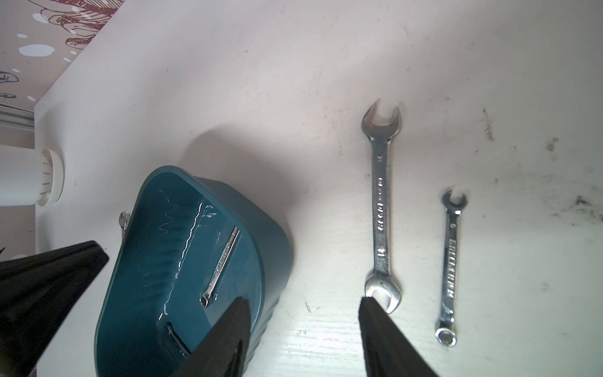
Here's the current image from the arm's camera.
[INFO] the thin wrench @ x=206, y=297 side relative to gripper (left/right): left
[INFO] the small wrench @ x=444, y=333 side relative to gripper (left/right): right
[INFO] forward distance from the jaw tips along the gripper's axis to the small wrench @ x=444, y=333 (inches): 1.1
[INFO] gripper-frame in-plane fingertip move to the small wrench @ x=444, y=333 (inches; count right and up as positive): [3.8, -2.5]
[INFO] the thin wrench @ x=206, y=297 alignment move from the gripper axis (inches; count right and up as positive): [-4.4, -4.9]
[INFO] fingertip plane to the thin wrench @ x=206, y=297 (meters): 0.098
